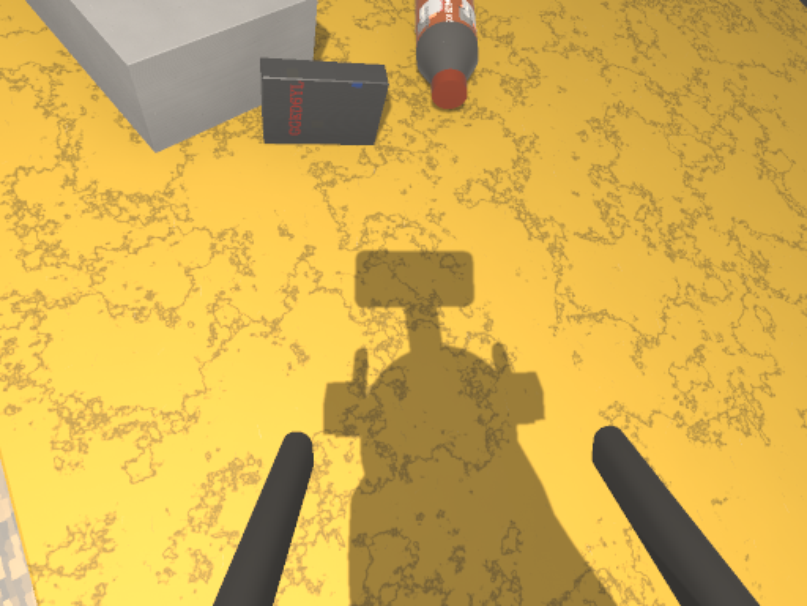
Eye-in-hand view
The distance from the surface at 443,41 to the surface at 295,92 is 6 inches.
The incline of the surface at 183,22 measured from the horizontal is 0°.
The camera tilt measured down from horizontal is 62°.
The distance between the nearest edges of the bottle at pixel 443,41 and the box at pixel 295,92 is 2 inches.
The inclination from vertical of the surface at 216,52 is 0°.
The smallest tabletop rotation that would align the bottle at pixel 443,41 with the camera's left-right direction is 90°.
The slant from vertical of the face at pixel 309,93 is 0°.
